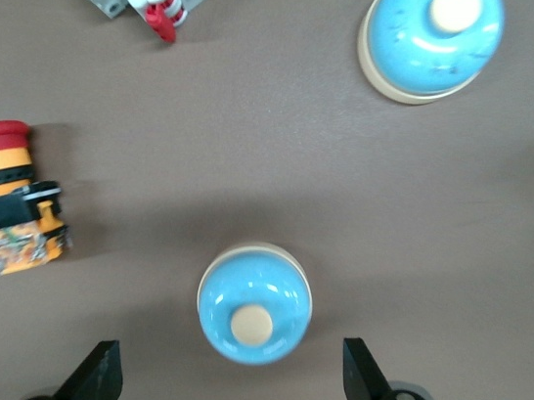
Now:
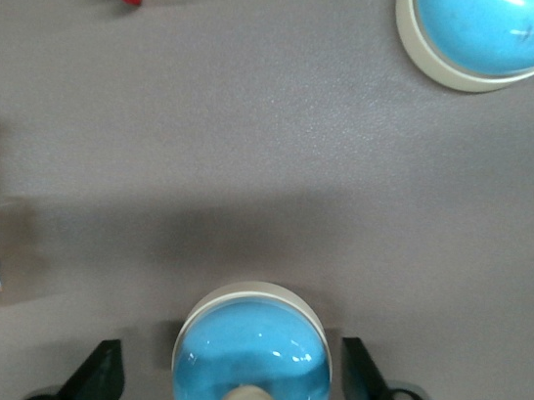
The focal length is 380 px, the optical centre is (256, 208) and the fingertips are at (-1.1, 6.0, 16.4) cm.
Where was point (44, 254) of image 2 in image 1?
[103, 222]
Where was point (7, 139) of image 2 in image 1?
[77, 139]
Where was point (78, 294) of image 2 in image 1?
[128, 252]
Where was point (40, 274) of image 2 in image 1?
[101, 236]
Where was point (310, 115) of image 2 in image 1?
[296, 121]
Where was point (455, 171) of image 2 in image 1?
[401, 161]
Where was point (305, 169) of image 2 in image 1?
[293, 160]
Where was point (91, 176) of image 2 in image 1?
[138, 165]
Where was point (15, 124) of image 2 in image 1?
[83, 128]
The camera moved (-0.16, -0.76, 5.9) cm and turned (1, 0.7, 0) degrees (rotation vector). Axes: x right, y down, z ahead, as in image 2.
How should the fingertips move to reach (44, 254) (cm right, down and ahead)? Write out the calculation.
Match in image 1: (103, 222)
Lens distortion: small
With the camera's turn undone = (103, 222) rotated by (-1, -0.7, 0) degrees = (97, 229)
Shift in x = 97 − 44 = 53 px
Pixels from centre = 97 − 256 = -159 px
Depth = (focal length × move right − pixels from centre × move ahead) ÷ shift = (380 × (-0.16) − (-159) × 5.9) ÷ 53 = (-60.8 − (-938.1)) ÷ 53 = 877.3 ÷ 53 = 16.6 cm
Right of the camera = (x − centre x) × depth ÷ focal length = (44 − 256) × 16.6 ÷ 380 = -9.3 cm
Down from the camera = (y − centre y) × depth ÷ focal length = (254 − 208) × 16.6 ÷ 380 = 2.0 cm
From the fingertips = (right, down, depth) − fingertips = (-9.3, 2.0, 16.6) − (-1.1, 6.0, 16.4) = (-8.2, -4.0, 0.2) cm
If I closed now, would that point be between the fingertips? no
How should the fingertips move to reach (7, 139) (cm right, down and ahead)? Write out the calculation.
Match in image 1: (77, 139)
Lens distortion: small
With the camera's turn undone = (77, 139) rotated by (-1, -0.7, 0) degrees = (72, 145)
Shift in x = 72 − 7 = 65 px
Pixels from centre = 72 − 256 = -184 px
Depth = (focal length × move right − pixels from centre × move ahead) ÷ shift = (380 × (-0.16) − (-184) × 5.9) ÷ 65 = (-60.8 − (-1085.6)) ÷ 65 = 1024.8 ÷ 65 = 15.8 cm
Right of the camera ≈ -10.5 cm
Down from the camera ≈ -2.9 cm
From the fingertips = (right, down, depth) − fingertips = (-10.5, -2.9, 15.8) − (-1.1, 6.0, 16.4) = (-9.4, -8.9, -0.6) cm
If I closed now, would that point be between the fingertips? no
